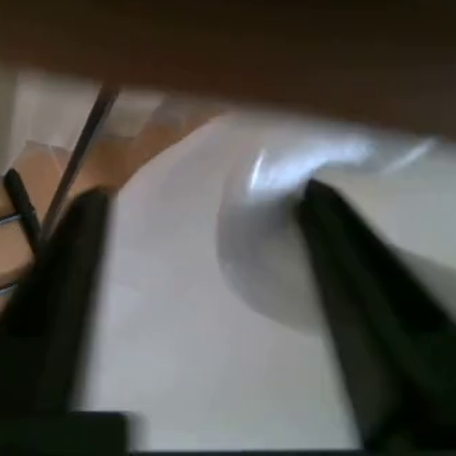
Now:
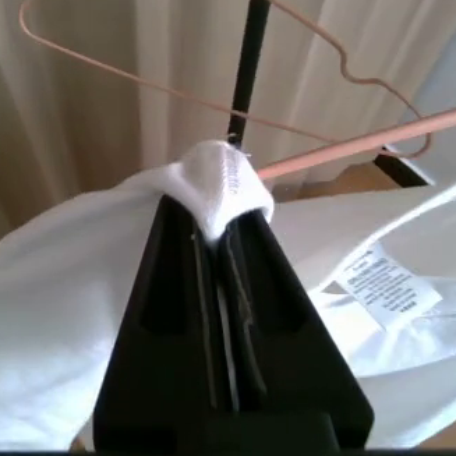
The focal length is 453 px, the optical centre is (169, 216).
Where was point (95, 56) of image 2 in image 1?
out of view
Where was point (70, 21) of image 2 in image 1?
out of view
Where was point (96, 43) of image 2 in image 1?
out of view
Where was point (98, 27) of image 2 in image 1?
out of view
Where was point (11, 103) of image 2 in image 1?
out of view
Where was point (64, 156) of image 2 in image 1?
out of view
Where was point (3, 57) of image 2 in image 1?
out of view
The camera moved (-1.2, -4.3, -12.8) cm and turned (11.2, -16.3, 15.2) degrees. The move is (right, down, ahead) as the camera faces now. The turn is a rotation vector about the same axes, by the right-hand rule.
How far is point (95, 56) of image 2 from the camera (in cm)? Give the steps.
Match in image 1: out of view, so can't triangulate
Depth ~ 60.8 cm
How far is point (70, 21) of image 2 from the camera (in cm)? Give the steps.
Match in image 1: out of view, so can't triangulate
Depth ~ 54.9 cm
